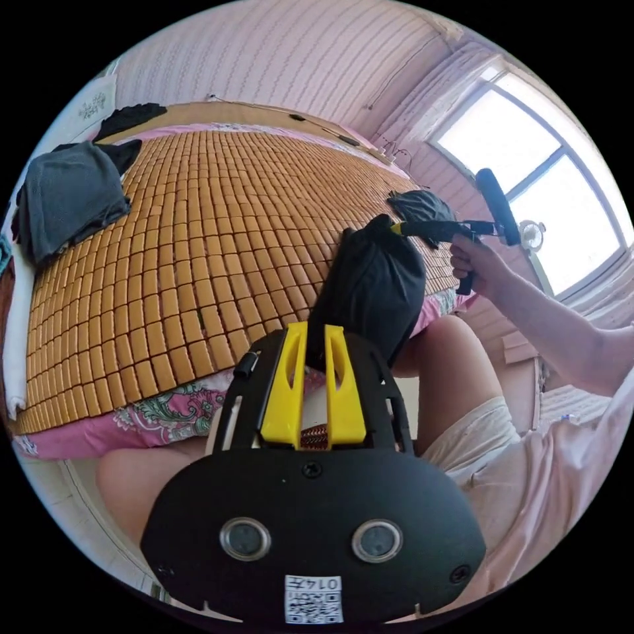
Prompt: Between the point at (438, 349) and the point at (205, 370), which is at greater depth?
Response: The point at (438, 349)

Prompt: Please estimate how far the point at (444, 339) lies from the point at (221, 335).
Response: ~384 millimetres

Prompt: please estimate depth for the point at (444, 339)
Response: ~326 millimetres

